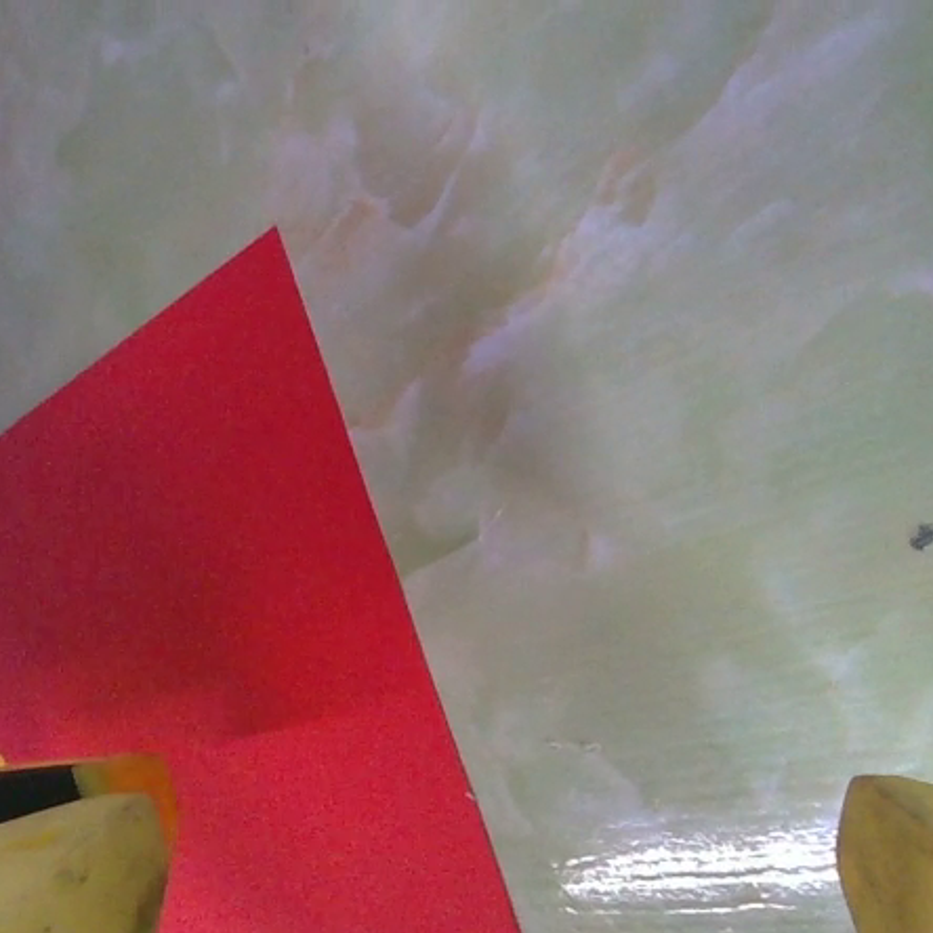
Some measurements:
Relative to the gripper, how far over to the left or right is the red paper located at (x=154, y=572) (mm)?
79 millimeters to the left, roughly.
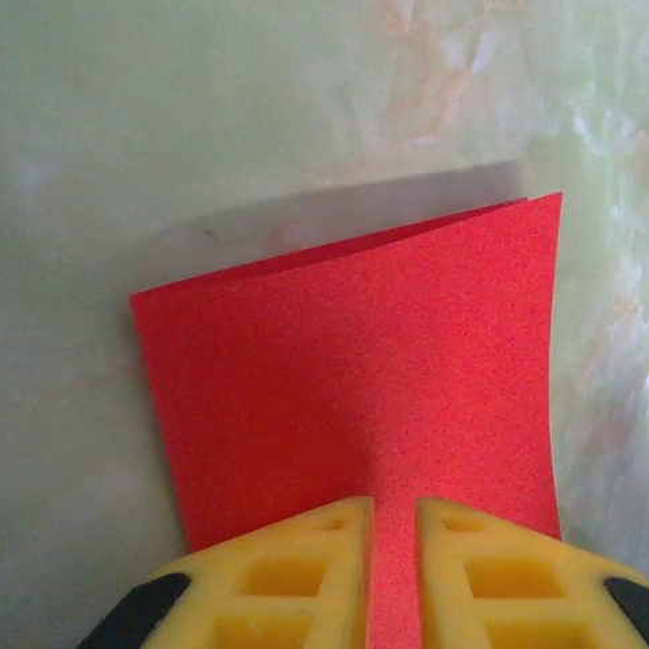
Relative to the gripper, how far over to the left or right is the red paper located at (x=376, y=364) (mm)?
3 millimeters to the left, roughly.
